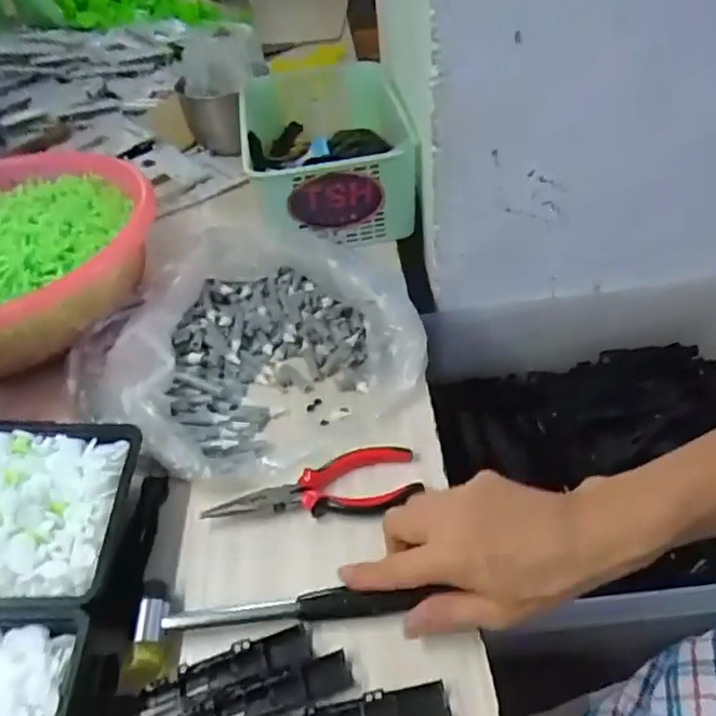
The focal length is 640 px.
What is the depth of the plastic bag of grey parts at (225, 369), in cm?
57.1
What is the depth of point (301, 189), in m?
0.727
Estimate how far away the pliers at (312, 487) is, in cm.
48.1
